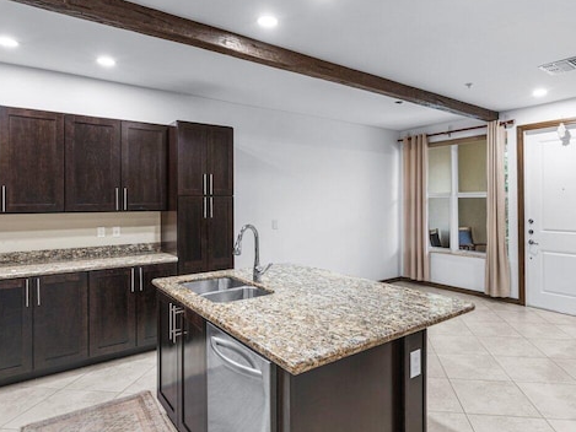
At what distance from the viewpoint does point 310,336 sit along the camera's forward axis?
4.86 feet

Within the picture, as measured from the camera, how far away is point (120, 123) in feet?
12.4

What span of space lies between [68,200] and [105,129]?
727 mm

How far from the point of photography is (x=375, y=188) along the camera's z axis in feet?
20.1

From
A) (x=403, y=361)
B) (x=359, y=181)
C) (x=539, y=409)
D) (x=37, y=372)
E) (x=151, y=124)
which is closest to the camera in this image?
(x=403, y=361)

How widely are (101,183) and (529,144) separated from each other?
4.98 meters

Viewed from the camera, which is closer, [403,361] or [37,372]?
[403,361]

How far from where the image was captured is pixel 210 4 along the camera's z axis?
2428 mm

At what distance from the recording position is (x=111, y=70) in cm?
363

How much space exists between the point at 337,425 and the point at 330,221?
166 inches

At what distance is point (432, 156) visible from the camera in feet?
19.9

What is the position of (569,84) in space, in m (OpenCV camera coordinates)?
(2.96, -1.39, 3.72)

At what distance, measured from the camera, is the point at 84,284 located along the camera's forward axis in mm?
3355

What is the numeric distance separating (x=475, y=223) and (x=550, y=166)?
1421mm

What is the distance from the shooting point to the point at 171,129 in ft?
13.1

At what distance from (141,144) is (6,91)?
3.72ft

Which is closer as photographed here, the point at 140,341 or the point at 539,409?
the point at 539,409

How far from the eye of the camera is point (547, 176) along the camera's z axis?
447 centimetres

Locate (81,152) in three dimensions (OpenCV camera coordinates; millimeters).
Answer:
(-1845, -576, 3598)

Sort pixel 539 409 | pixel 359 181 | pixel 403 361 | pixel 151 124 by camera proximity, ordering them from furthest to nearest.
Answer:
pixel 359 181
pixel 151 124
pixel 539 409
pixel 403 361

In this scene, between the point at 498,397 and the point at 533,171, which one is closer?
the point at 498,397

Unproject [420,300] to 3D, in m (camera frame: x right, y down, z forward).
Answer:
(0.71, 0.44, 1.97)

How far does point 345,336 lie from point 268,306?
565mm
